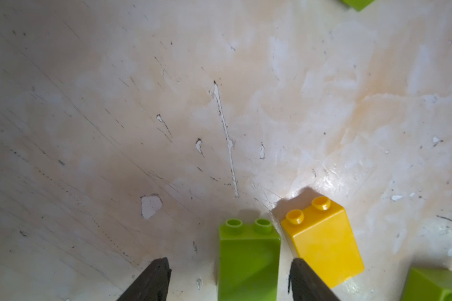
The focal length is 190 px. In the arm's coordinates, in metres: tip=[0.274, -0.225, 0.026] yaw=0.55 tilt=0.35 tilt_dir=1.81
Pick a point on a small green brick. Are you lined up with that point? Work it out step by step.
Small green brick: pixel (249, 270)
Spot straight below the gripper: (225, 267)
Offset right in the picture ≈ 0.012 m
Offset up in the picture ≈ -0.003 m
Picture right, in the arm's axes = (cos(yaw), sin(yaw)) = (cos(0.55), sin(0.55)) = (0.853, 0.523)
Picture up, in the arm's axes = (-sin(yaw), cos(yaw)) = (-0.523, 0.853)
Move = offset right · picture right + offset up · picture up = 0.012 · (0.853, 0.523) + (-0.003) · (-0.523, 0.853) = (0.012, 0.004) m
Goal = tip + move = (0.274, -0.225) + (0.012, 0.004) = (0.286, -0.221) m
Distance to move = √(0.012² + 0.004²) = 0.013 m
Lined up (within 0.02 m)? 0.013 < 0.02, so yes
